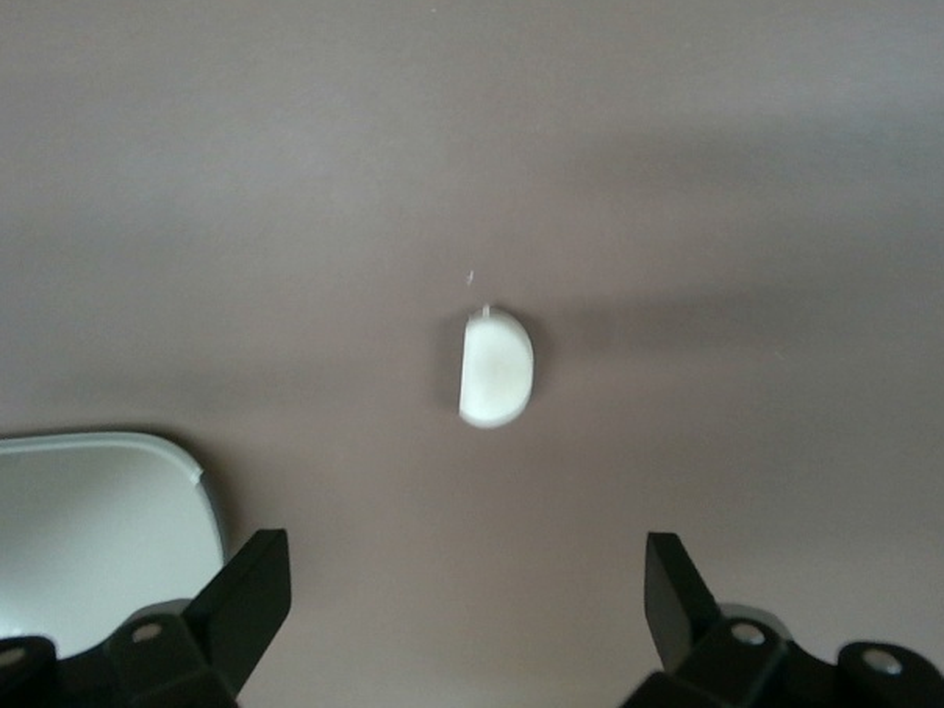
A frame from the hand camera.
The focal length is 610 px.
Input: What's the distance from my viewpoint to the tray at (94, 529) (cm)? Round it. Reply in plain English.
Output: Roughly 36 cm.
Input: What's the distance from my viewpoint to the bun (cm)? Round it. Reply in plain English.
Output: Roughly 35 cm.
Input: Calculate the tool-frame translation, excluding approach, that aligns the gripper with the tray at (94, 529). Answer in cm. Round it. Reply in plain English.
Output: Move the gripper 24 cm to the left and 7 cm down.
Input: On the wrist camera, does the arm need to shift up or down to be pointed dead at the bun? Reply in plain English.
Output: Up from the camera's view.
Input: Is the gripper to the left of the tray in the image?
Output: no
